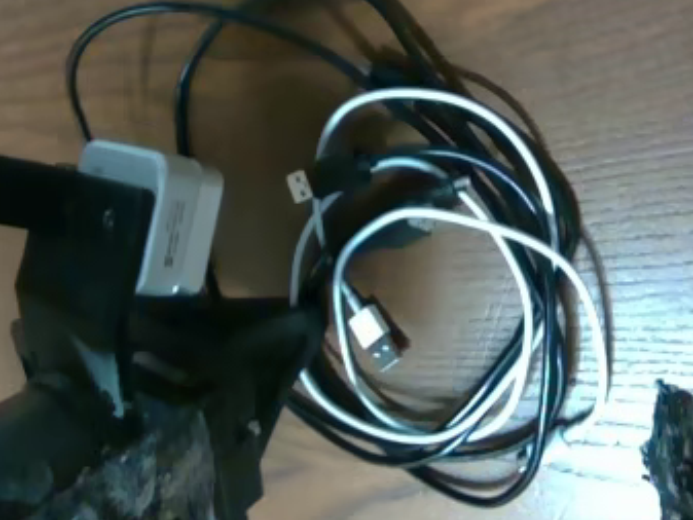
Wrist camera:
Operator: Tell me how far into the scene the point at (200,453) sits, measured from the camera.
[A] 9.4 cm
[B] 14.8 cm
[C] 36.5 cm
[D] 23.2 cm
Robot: A
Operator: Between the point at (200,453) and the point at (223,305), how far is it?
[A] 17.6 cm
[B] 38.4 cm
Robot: A
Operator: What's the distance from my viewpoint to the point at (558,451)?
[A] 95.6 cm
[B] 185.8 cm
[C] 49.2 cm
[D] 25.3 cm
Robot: D
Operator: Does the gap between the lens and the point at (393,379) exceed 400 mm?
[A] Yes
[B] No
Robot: B
